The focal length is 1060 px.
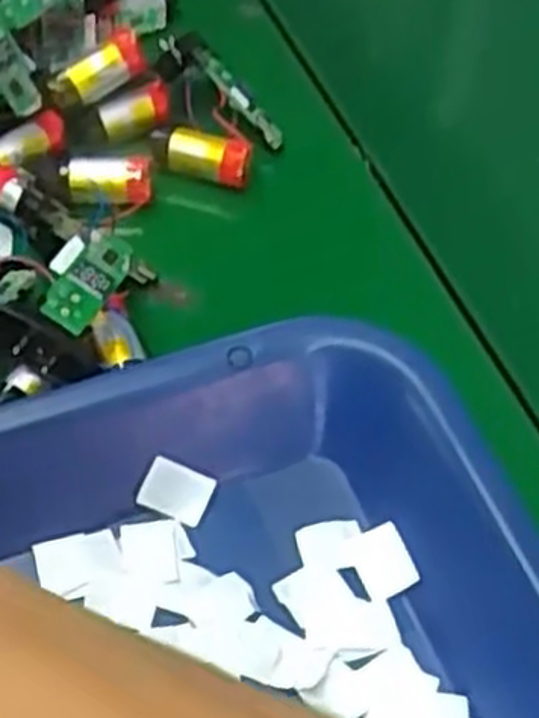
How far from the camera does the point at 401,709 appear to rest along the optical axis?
274mm

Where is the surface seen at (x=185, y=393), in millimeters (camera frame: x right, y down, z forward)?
(-24, 10, 308)

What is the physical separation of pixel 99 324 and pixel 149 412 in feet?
0.152

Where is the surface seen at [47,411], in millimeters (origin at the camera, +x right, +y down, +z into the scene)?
(-62, 15, 295)

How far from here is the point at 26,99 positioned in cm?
37.6

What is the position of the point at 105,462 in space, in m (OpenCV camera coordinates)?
(-0.047, 0.030, 0.302)

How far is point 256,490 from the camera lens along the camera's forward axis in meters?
0.317

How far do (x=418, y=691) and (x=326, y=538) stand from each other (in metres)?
0.052

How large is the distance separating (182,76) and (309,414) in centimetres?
15.7

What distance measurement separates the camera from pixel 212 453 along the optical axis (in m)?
0.314

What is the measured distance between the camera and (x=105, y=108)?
0.400 m

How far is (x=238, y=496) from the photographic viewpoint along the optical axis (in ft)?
1.034

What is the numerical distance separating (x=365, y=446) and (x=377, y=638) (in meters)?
0.060

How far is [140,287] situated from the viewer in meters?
0.363

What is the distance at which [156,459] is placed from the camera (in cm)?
30.6

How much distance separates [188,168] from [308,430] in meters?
0.123

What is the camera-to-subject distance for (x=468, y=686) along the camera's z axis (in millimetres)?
280
